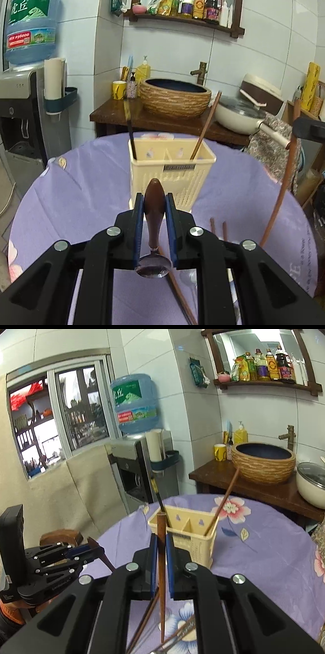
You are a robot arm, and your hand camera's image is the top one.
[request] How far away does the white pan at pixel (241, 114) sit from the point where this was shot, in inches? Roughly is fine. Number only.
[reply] 28
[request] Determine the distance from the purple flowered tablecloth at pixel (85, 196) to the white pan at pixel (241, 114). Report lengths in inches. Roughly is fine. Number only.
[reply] 27
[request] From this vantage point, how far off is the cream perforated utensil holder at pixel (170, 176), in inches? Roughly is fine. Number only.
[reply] 11
